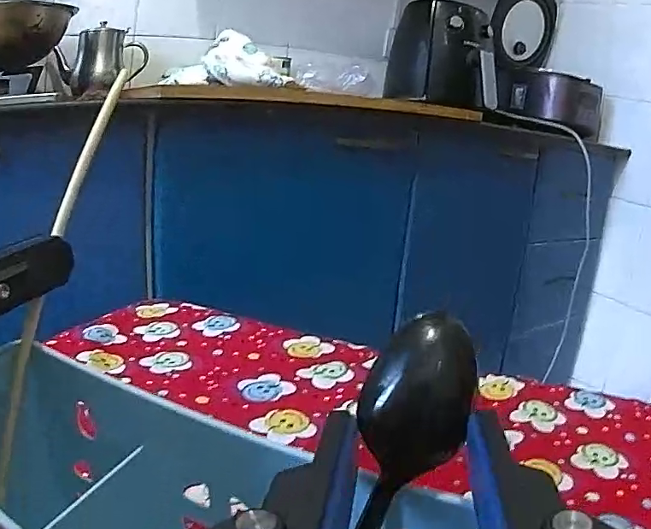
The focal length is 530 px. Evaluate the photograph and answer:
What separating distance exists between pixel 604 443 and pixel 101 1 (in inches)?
46.87

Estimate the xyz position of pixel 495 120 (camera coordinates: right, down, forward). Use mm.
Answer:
(366, -324, 1085)

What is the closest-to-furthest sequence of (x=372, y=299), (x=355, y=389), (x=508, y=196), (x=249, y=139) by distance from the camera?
(x=355, y=389), (x=249, y=139), (x=372, y=299), (x=508, y=196)

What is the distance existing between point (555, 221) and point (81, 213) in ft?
3.455

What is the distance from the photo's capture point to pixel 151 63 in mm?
1079

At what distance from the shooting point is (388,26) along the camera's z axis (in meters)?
1.361

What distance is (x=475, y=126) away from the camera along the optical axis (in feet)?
3.153

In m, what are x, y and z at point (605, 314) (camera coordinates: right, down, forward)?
(0.819, 0.142, 1.383)

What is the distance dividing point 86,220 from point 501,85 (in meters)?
1.018

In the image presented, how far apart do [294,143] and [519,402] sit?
542 millimetres

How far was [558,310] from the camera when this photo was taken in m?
1.335

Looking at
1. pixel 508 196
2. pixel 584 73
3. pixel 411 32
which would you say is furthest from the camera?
pixel 584 73

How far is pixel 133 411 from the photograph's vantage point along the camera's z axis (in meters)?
0.159

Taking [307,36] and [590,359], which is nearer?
[307,36]

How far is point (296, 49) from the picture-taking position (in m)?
1.256

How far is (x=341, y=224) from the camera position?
0.865 meters

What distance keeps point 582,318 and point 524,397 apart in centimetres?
122.3

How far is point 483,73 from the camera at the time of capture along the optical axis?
1.084 meters

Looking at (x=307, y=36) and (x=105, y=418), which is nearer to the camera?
(x=105, y=418)

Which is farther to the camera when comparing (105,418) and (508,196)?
(508,196)

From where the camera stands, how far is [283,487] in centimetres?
9.0

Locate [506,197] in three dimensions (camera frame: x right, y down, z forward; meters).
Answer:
(0.383, -0.146, 1.071)

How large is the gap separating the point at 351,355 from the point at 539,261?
3.097 feet
